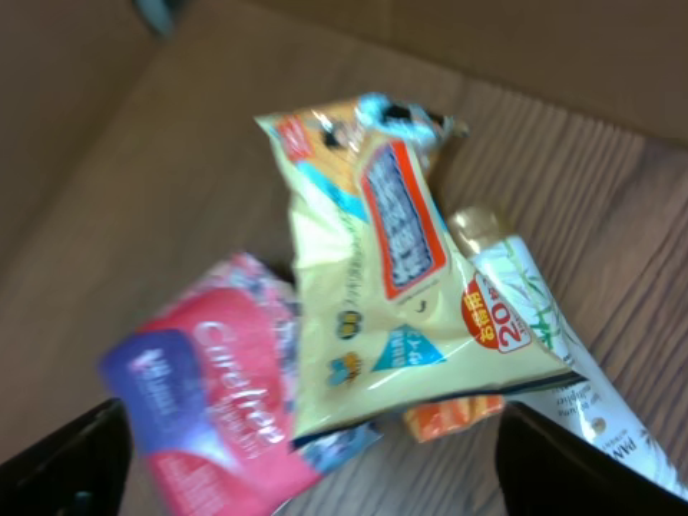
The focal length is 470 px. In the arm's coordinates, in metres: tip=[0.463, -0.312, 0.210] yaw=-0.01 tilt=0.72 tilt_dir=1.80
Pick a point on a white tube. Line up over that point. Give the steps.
White tube: at (596, 419)
Spot straight below the gripper: (378, 397)
Error right in the image ≈ 0.118 m
Error up in the image ≈ -0.009 m
Image right, in the arm's axes = (cos(yaw), sin(yaw)) = (cos(-0.01), sin(-0.01)) = (1.000, -0.010)
Image up, in the arm's axes = (-sin(yaw), cos(yaw)) = (0.010, 1.000)
Move = error right * image right + error up * image up = 0.118 * (1.000, -0.010) + (-0.009) * (0.010, 1.000) = (0.118, -0.010) m
New position = tip + move = (0.463, -0.312) + (0.118, -0.010) = (0.581, -0.322) m
Length of the move = sqrt(0.118^2 + (-0.010)^2) = 0.118 m
Lined up before moving (within 0.02 m)? 0.118 >= 0.02, so no
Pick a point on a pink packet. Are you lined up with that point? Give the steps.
Pink packet: at (207, 394)
Spot straight below the gripper: (378, 397)
Error right in the image ≈ -0.091 m
Error up in the image ≈ 0.002 m
Image right, in the arm's axes = (cos(yaw), sin(yaw)) = (cos(-0.01), sin(-0.01)) = (1.000, -0.010)
Image up, in the arm's axes = (-sin(yaw), cos(yaw)) = (0.010, 1.000)
Move = error right * image right + error up * image up = -0.091 * (1.000, -0.010) + 0.002 * (0.010, 1.000) = (-0.091, 0.003) m
New position = tip + move = (0.463, -0.312) + (-0.091, 0.003) = (0.372, -0.309) m
Length of the move = sqrt((-0.091)^2 + 0.003^2) = 0.091 m
Lined up (within 0.02 m)? 0.091 >= 0.02, so no
